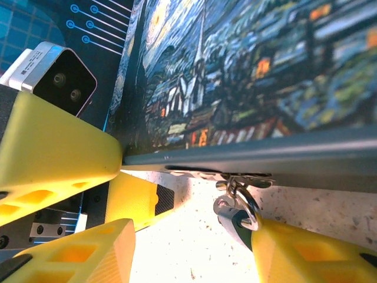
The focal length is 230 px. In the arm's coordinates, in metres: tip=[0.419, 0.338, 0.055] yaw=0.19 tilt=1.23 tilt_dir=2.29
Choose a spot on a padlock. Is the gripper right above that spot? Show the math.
Padlock: pixel (230, 220)
Spot straight below the gripper: (229, 233)
Offset right in the image ~ 0.004 m
Offset up in the image ~ 0.005 m
Image right, in the arm's axes = (cos(yaw), sin(yaw)) = (cos(0.19), sin(0.19)) = (0.982, 0.189)
Image up, in the arm's axes = (-sin(yaw), cos(yaw)) = (-0.189, 0.982)
Move = offset right * image right + offset up * image up = 0.004 * (0.982, 0.189) + 0.005 * (-0.189, 0.982) = (0.003, 0.006) m
New position = tip + move = (0.419, 0.338) + (0.003, 0.006) = (0.422, 0.344) m
Distance to move = sqrt(0.003**2 + 0.006**2) = 0.007 m
Lined up (within 0.02 m)? 0.007 < 0.02, so yes
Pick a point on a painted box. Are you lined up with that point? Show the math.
Painted box: pixel (247, 65)
Spot straight below the gripper: (229, 233)
Offset right in the image ~ 0.062 m
Offset up in the image ~ 0.018 m
Image right, in the arm's axes = (cos(yaw), sin(yaw)) = (cos(0.19), sin(0.19)) = (0.982, 0.189)
Image up, in the arm's axes = (-sin(yaw), cos(yaw)) = (-0.189, 0.982)
Move = offset right * image right + offset up * image up = 0.062 * (0.982, 0.189) + 0.018 * (-0.189, 0.982) = (0.057, 0.029) m
New position = tip + move = (0.419, 0.338) + (0.057, 0.029) = (0.476, 0.367) m
Distance to move = sqrt(0.057**2 + 0.029**2) = 0.064 m
Lined up (within 0.02 m)? 0.064 >= 0.02, so no
